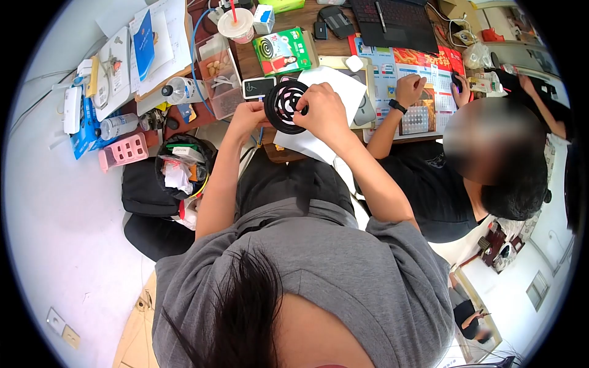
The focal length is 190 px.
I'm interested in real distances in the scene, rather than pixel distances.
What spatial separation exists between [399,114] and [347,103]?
174 mm

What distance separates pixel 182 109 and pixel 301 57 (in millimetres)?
460

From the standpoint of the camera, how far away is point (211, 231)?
343mm

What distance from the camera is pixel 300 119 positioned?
313mm

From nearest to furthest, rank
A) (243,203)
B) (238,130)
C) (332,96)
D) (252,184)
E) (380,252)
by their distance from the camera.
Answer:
1. (380,252)
2. (332,96)
3. (238,130)
4. (243,203)
5. (252,184)

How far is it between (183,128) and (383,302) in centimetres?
77.6

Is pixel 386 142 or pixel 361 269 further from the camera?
pixel 386 142

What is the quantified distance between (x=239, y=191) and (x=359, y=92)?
471mm

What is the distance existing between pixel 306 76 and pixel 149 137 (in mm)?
674

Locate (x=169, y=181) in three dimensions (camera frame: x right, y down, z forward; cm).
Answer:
(-50.0, -3.4, 65.4)

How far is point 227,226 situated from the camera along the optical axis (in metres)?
0.368

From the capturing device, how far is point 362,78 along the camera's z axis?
488 mm

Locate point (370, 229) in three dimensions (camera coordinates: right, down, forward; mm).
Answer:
(158, 80, 343)

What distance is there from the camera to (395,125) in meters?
0.518

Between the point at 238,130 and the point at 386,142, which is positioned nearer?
the point at 238,130

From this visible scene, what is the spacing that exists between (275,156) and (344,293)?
1.648ft

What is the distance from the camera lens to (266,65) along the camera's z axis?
451 millimetres

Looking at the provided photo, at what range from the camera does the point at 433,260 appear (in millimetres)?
218

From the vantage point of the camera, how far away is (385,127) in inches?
20.72

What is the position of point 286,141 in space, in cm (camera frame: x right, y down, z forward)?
(-1.5, -15.5, 59.6)

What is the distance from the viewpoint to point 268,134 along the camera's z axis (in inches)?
22.74

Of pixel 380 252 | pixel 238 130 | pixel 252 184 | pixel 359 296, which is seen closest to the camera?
pixel 359 296

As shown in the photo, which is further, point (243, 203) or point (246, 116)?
point (243, 203)
